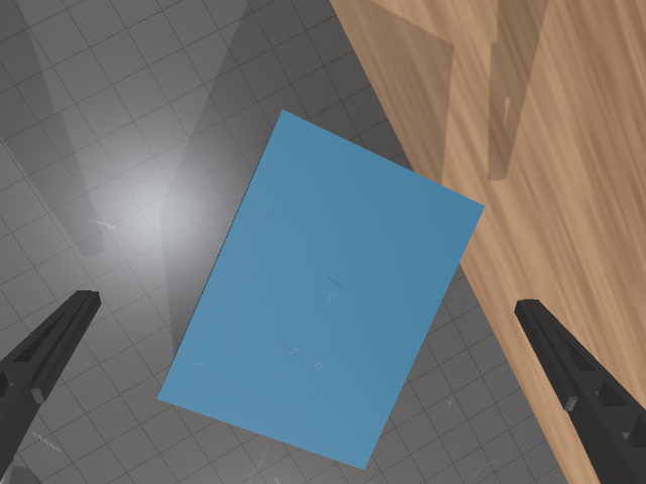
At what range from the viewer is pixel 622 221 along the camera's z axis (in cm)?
16.1

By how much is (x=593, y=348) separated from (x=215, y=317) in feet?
0.410

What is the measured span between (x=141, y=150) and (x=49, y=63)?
0.031 m

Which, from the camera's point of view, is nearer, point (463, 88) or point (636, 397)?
point (463, 88)

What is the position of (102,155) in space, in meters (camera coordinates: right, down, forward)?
(-0.059, -0.023, 0.135)

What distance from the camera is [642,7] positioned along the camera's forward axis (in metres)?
0.154

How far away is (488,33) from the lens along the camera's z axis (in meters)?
0.147

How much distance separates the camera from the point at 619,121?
15.7 cm

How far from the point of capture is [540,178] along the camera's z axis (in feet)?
0.509

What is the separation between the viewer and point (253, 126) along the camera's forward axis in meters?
0.140

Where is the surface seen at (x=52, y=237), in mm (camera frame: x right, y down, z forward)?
(-73, -1, 135)

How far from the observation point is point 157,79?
0.441ft

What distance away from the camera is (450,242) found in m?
0.123

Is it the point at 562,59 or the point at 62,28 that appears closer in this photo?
the point at 62,28

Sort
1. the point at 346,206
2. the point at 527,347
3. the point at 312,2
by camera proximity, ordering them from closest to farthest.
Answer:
the point at 346,206 → the point at 312,2 → the point at 527,347

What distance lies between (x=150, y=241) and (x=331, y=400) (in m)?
0.065

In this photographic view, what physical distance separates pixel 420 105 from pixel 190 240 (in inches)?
3.03
